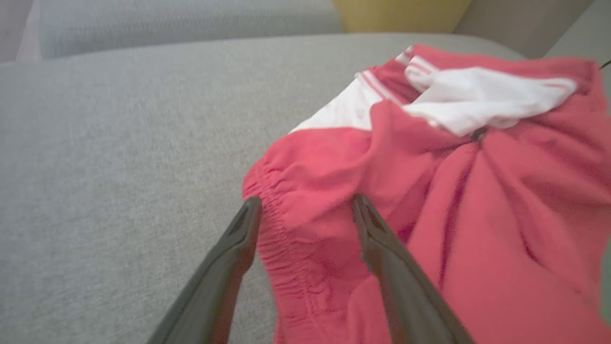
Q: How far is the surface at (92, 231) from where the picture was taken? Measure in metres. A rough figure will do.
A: 0.12 m.
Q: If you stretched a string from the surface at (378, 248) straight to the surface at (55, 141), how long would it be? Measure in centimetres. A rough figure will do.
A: 20 cm.
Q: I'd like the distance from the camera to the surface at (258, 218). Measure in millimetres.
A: 94 mm.
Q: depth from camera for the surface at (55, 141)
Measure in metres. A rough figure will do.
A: 0.14 m.
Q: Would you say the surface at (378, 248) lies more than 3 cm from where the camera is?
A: Yes.
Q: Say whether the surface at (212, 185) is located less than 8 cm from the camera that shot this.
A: No.
